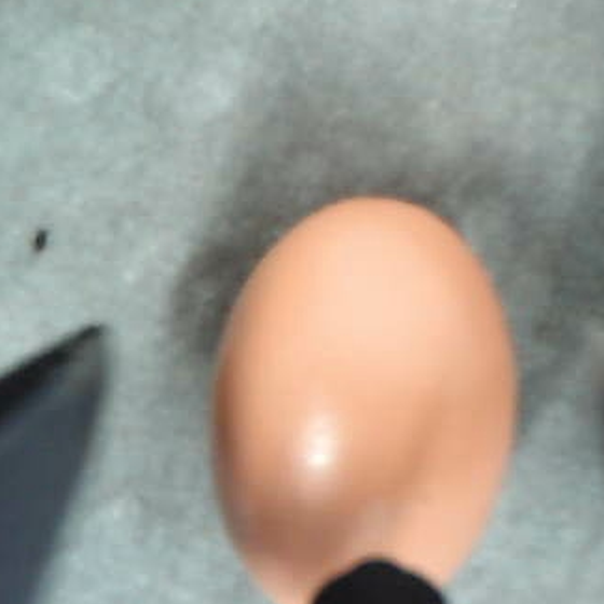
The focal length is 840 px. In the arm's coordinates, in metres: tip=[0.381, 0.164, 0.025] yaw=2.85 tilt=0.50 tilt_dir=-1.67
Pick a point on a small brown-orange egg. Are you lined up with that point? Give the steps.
Small brown-orange egg: pixel (366, 392)
Spot straight below the gripper: (366, 346)
Error right in the image ≈ 0.002 m
Error up in the image ≈ -0.004 m
Image right, in the arm's axes = (cos(yaw), sin(yaw)) = (cos(2.85), sin(2.85)) = (-0.958, 0.287)
Image up, in the arm's axes = (-sin(yaw), cos(yaw)) = (-0.287, -0.958)
Move = error right × image right + error up × image up = 0.002 × (-0.958, 0.287) + (-0.004) × (-0.287, -0.958) = (-0.001, 0.004) m
Target = tip + move = (0.381, 0.164) + (-0.001, 0.004) = (0.380, 0.168) m
Distance to move = √((-0.001)² + 0.004²) = 0.004 m
Lined up (within 0.02 m)? 0.004 < 0.02, so yes
